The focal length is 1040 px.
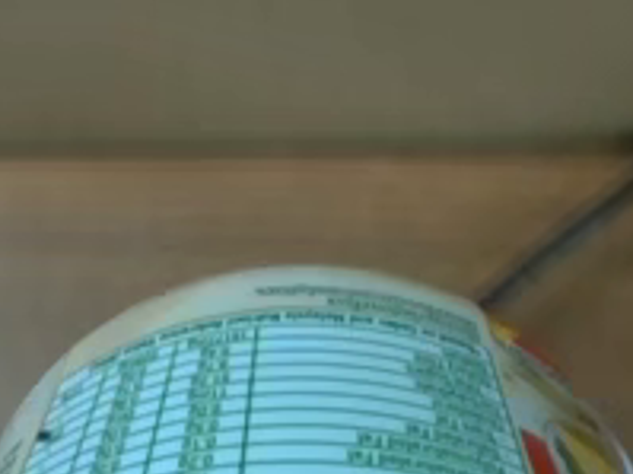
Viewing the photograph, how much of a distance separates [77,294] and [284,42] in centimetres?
9.5

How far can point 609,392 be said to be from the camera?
0.270 metres

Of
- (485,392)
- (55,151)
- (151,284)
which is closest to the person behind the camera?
(485,392)

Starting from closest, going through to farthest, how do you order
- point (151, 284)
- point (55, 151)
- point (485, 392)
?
point (485, 392)
point (151, 284)
point (55, 151)

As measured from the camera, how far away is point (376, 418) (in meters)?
0.080

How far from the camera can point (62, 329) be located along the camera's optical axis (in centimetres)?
29.4

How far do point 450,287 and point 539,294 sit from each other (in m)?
0.024

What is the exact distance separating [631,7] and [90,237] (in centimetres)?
16.4

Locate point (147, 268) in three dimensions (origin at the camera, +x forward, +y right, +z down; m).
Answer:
(0.301, -0.049, 0.009)

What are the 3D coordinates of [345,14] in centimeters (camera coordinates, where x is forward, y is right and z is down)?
(26.2, 0.7, -5.6)

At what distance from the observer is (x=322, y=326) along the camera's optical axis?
91mm

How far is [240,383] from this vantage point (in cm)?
8.5

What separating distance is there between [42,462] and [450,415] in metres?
0.034

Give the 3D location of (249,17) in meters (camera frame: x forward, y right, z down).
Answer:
(0.265, -0.017, -0.056)

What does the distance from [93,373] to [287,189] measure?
0.711 ft

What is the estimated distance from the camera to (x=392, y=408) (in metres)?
0.082

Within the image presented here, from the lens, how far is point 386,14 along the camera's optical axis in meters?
0.261

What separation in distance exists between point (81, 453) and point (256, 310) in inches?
0.83

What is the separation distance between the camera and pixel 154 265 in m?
0.301

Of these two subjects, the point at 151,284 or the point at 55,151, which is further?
the point at 55,151

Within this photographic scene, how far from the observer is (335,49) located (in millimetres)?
275

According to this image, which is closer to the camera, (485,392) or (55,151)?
(485,392)
